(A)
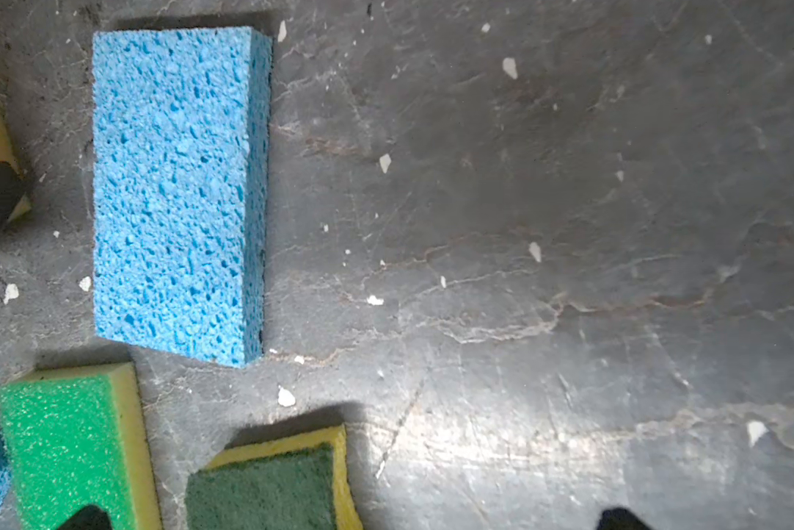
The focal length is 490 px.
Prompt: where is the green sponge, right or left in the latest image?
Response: Left.

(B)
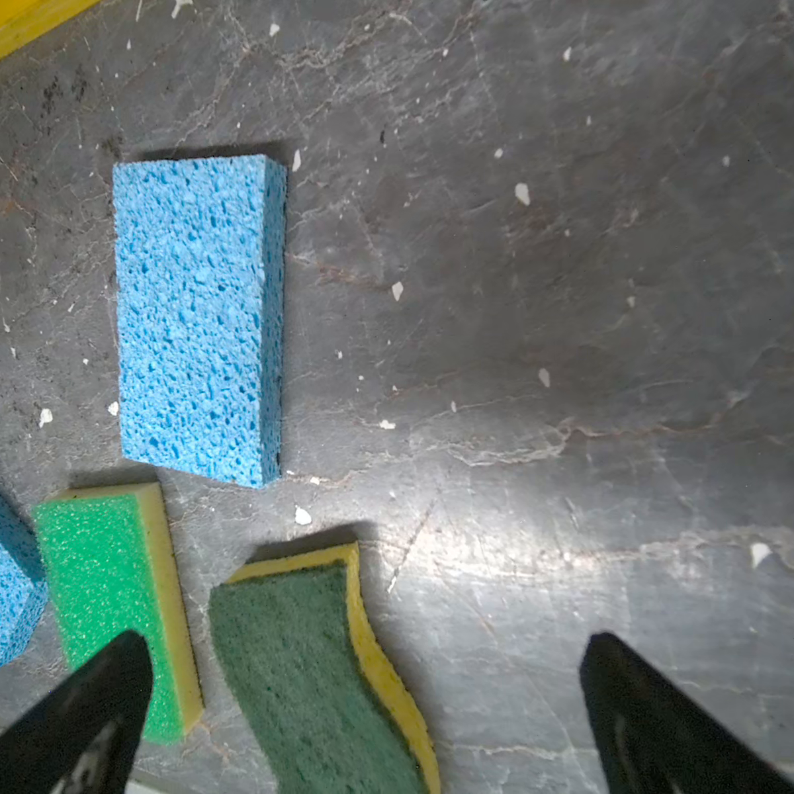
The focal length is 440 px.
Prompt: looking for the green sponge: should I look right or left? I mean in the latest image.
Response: Left.

